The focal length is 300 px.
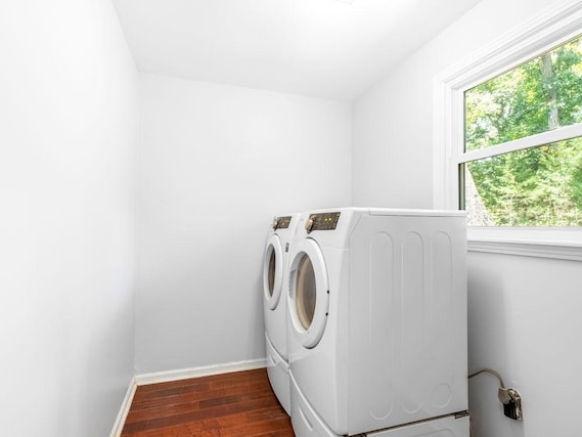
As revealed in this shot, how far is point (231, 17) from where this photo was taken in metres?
1.68

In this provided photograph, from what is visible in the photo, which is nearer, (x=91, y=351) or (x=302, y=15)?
(x=91, y=351)

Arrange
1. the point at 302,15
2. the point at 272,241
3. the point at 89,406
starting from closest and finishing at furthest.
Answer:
1. the point at 89,406
2. the point at 302,15
3. the point at 272,241

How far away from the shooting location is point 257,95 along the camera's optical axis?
8.36ft

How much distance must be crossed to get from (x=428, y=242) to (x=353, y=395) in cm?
69

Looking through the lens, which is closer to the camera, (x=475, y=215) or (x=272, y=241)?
(x=475, y=215)

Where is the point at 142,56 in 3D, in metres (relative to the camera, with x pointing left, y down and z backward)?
(1.01, -1.10, -2.07)

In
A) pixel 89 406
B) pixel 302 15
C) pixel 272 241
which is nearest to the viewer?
pixel 89 406

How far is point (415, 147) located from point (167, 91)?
1860 millimetres

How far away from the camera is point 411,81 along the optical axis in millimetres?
2055

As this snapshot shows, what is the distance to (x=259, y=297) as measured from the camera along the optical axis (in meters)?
2.50

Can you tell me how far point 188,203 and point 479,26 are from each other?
2113 millimetres

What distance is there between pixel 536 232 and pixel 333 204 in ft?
5.11

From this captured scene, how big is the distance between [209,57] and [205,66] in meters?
0.12

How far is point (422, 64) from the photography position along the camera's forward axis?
77.1 inches

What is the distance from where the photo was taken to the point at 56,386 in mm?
968

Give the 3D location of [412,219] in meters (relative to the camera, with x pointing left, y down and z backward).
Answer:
(-0.51, 0.00, -1.28)

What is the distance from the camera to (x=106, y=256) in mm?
1499

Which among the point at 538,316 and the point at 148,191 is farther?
the point at 148,191

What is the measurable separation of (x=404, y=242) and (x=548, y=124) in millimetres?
846

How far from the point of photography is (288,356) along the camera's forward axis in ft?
5.55

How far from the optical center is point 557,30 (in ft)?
4.15

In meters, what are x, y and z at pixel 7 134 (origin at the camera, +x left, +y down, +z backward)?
(0.66, -0.19, -0.71)
